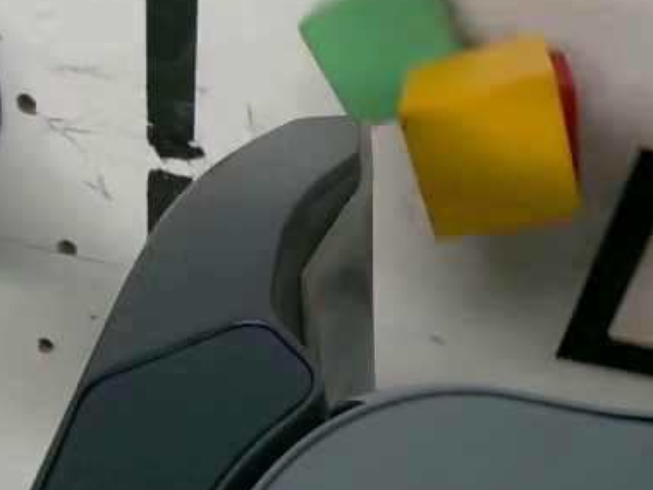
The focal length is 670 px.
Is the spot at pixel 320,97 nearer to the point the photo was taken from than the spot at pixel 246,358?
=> nope
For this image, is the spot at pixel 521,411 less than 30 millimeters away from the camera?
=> nope
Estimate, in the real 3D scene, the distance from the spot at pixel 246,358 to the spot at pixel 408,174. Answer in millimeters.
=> 203 millimeters
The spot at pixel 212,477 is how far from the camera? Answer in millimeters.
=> 63 millimeters
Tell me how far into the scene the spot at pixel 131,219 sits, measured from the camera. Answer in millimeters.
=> 301 millimeters
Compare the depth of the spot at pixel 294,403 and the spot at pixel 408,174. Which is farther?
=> the spot at pixel 408,174
